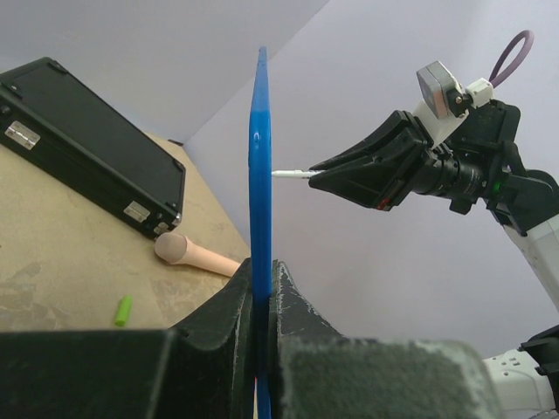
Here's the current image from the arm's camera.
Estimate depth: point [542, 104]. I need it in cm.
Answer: 70.4 cm
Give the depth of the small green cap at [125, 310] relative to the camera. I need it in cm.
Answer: 40.5 cm
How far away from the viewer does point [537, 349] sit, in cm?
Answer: 45.7 cm
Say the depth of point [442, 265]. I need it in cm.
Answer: 74.0 cm
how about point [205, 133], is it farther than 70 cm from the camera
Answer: yes
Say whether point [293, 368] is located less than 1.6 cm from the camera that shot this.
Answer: no
